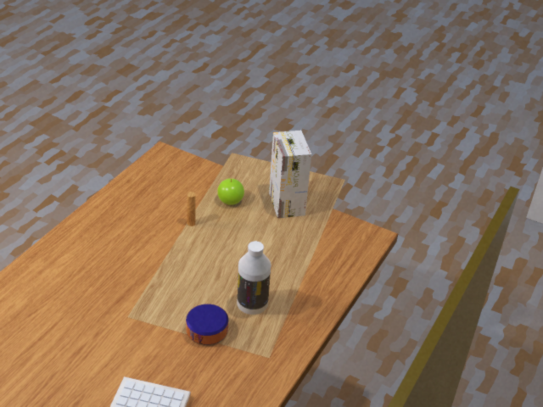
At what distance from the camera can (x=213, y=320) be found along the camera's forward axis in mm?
1630

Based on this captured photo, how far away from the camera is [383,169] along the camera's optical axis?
3.22 metres

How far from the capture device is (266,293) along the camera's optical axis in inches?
66.05

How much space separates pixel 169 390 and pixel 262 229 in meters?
0.51

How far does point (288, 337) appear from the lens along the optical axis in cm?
165.1

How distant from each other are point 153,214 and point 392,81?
2083 mm

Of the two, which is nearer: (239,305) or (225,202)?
(239,305)

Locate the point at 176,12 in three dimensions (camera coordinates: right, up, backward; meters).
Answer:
(-0.484, 0.971, -4.166)

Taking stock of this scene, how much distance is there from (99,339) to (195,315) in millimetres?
194

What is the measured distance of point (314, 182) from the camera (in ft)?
6.73

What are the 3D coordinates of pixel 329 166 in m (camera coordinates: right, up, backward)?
(0.228, 0.145, -3.215)

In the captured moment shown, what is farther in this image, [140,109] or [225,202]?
[140,109]

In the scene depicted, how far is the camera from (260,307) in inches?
66.45

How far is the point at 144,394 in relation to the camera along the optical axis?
150.4cm

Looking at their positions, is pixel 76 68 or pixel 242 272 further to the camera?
pixel 76 68

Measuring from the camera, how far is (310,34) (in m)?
4.06

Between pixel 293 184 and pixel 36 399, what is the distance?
28.90 inches
